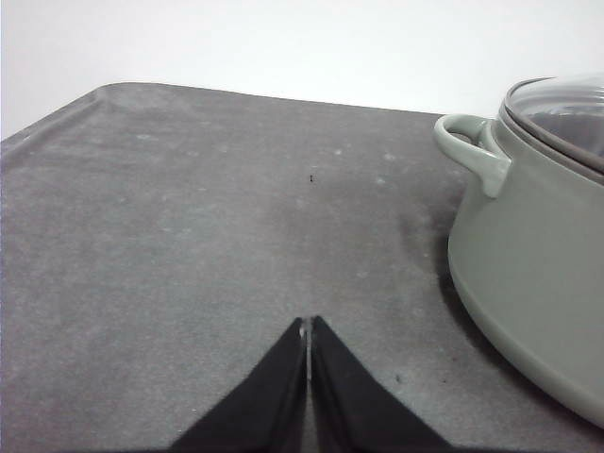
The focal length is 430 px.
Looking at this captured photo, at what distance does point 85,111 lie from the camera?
0.59 meters

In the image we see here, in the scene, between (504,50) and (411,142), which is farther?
(504,50)

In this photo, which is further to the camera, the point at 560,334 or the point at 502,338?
the point at 502,338

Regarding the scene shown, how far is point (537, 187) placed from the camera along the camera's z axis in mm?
216

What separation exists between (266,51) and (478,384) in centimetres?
59.6

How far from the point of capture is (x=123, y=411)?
0.23 metres

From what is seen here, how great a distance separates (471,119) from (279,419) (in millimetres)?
266

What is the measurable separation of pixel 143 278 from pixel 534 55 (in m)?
0.67

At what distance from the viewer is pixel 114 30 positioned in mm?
679

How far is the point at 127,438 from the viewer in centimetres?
21.4

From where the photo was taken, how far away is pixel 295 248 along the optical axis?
363 millimetres

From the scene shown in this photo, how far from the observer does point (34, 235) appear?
0.34 metres

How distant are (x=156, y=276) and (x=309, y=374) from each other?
0.23 meters

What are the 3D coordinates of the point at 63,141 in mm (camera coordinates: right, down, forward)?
(-290, -98, 500)

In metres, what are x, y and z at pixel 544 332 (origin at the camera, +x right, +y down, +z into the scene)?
(0.119, 0.055, 0.223)

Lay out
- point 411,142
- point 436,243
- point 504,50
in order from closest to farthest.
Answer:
point 436,243
point 411,142
point 504,50

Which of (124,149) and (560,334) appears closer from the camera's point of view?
(560,334)

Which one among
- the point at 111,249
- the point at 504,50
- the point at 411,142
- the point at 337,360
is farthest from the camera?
the point at 504,50

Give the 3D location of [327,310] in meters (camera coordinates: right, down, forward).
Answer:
(0.010, 0.060, 0.303)

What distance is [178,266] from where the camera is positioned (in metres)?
0.33

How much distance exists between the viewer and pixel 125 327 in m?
0.27

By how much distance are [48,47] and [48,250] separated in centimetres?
52.8

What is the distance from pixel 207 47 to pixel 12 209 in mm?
426
